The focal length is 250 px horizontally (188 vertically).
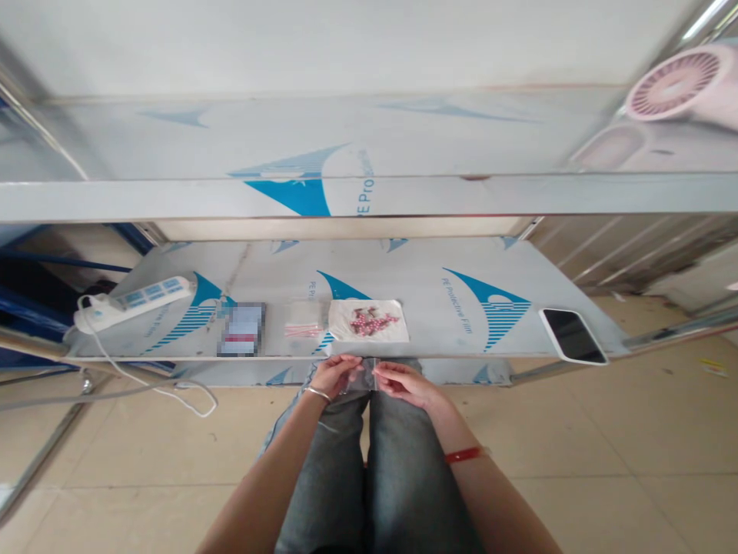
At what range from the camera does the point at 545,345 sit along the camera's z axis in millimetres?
555

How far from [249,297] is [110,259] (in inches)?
25.89

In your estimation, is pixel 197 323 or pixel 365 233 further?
pixel 365 233

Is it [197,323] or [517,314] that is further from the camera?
[517,314]

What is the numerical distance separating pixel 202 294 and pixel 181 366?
496 mm

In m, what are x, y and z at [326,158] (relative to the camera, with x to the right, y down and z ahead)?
(-0.031, -0.111, 0.170)

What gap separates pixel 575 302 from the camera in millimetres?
643

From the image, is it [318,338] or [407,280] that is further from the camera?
[407,280]

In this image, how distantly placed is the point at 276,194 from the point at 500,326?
1.932ft

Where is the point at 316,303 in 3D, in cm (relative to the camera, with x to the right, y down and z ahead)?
(-13.2, 8.6, 58.7)

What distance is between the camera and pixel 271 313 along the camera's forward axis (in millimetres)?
555

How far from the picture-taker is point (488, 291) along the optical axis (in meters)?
0.67

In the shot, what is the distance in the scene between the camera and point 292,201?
0.15m

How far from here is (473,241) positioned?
33.23 inches

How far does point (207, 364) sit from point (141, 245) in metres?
0.58

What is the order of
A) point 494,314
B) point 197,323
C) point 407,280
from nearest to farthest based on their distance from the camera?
point 197,323
point 494,314
point 407,280

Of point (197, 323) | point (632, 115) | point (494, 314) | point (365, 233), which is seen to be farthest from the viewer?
point (365, 233)

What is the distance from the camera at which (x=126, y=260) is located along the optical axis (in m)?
0.76

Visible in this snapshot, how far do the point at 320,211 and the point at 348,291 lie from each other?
1.579ft

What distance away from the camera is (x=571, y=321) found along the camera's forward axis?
2.046ft

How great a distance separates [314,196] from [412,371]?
16.89 inches

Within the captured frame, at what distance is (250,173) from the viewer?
14.1 cm

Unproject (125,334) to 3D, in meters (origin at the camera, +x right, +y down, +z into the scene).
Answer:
(-0.546, 0.171, 0.470)
